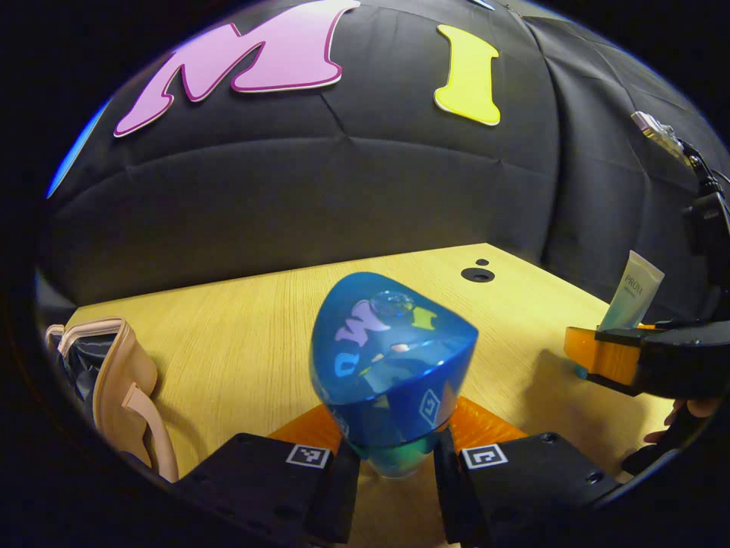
**Estimate depth: the point at (541, 364). In m, please. A rough figure will do.**
0.17

**Estimate depth: the point at (516, 422). In m, please. A rough figure will do.**
0.12

**Estimate depth: the single blue-capped bottle @ (390, 366). In m, please. A rough figure will do.**
0.05

**Estimate depth: the point at (488, 161). In m, please. A rough figure will do.**
0.36

**Estimate depth: the point at (296, 132). In m, please. A rough figure will do.**
0.27

